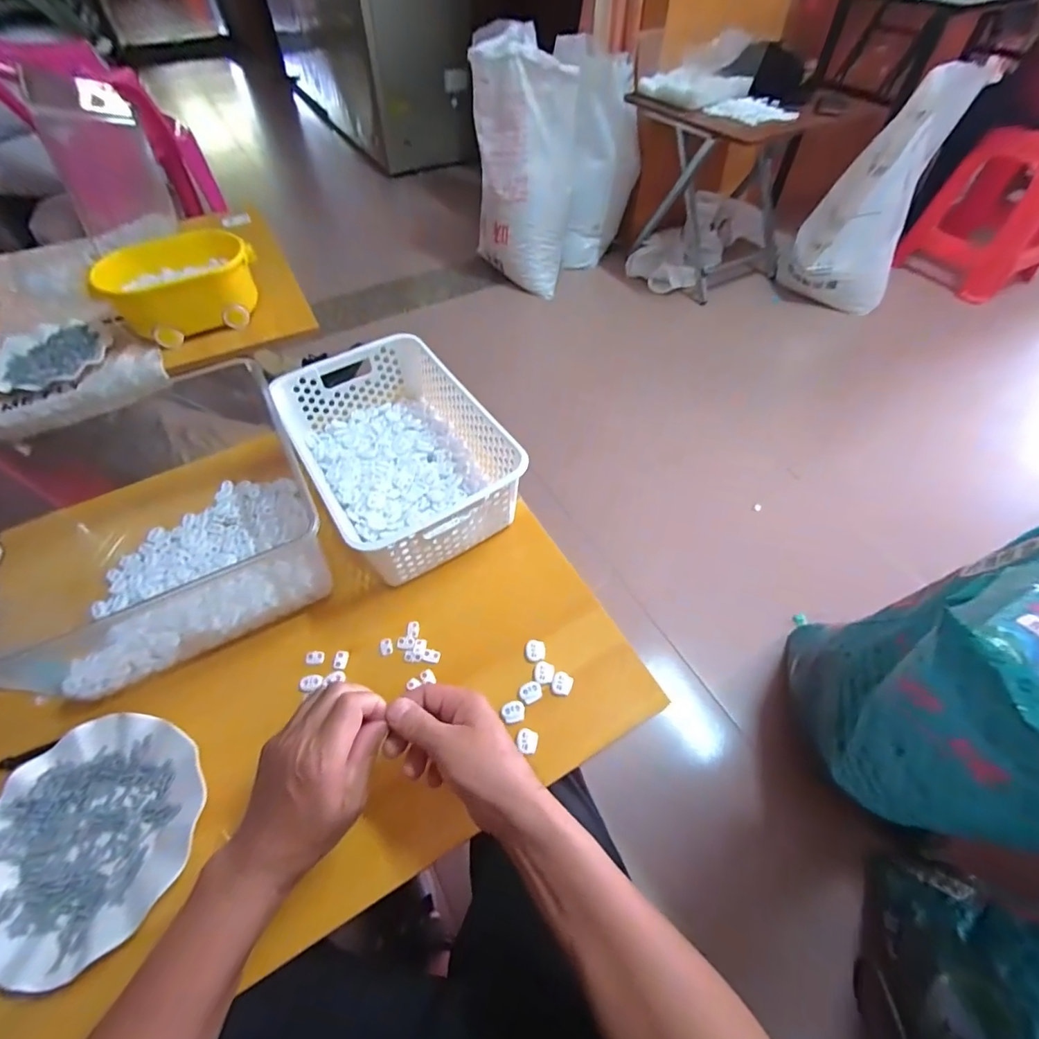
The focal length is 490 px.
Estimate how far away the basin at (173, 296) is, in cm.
85.5
